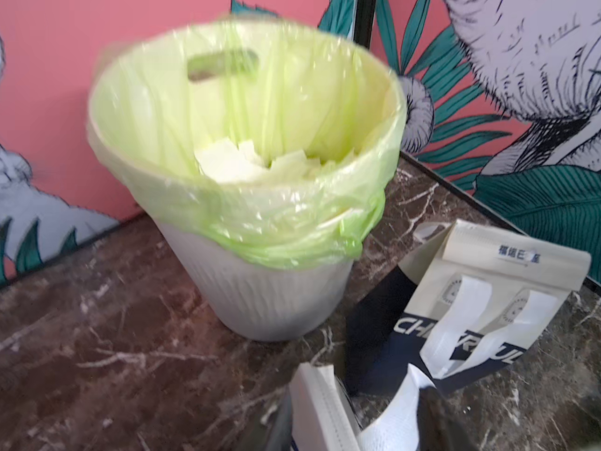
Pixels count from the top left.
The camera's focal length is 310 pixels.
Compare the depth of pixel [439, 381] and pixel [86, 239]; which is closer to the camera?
Pixel [439, 381], by the look of it.
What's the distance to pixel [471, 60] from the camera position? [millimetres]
Looks like 543 millimeters.
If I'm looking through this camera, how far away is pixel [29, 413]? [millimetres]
420 millimeters.
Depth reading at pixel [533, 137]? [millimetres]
511 millimeters, roughly.
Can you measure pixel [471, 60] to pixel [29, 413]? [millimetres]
Estimated: 808 millimeters.
